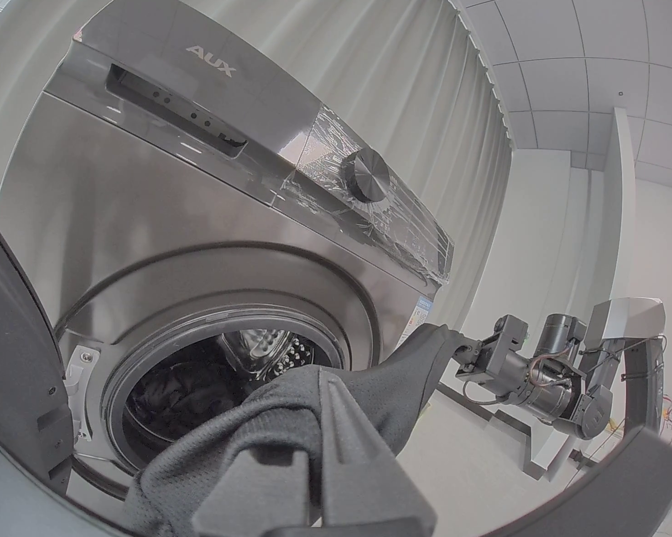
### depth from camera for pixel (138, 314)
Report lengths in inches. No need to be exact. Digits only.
6

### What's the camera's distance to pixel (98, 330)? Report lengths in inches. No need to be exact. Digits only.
5

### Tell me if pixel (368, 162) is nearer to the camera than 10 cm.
No

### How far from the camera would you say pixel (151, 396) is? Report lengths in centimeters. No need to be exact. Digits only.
34

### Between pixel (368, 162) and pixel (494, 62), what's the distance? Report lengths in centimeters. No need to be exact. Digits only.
257

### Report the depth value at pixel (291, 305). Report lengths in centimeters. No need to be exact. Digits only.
26

